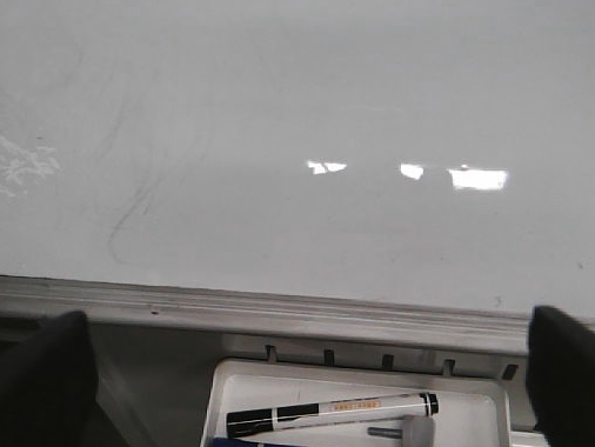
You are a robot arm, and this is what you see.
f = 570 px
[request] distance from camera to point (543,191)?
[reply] About 9.8 inches from the camera.
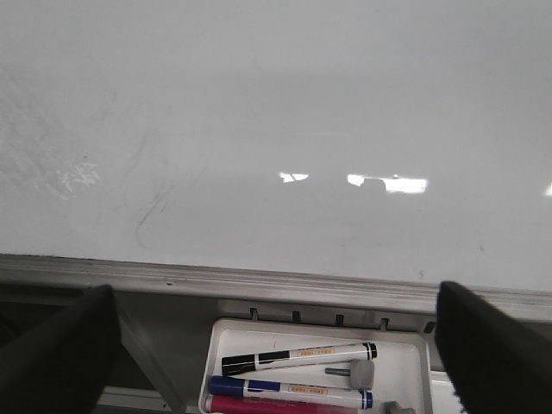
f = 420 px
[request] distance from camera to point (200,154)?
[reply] About 10.5 inches from the camera.
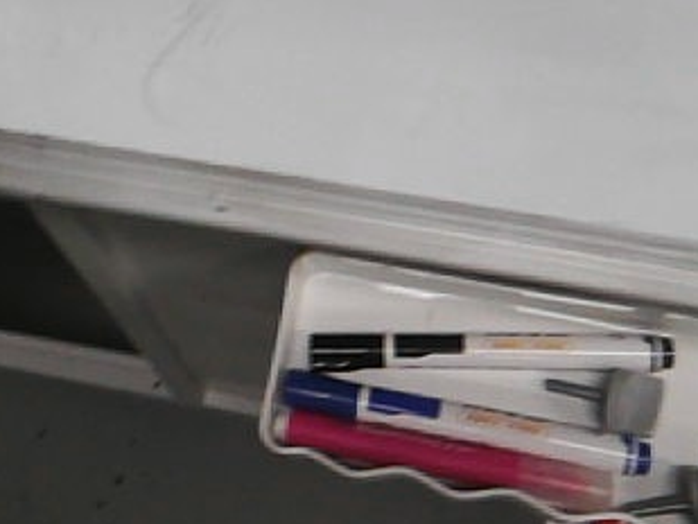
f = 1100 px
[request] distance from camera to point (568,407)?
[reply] About 17.7 inches from the camera.
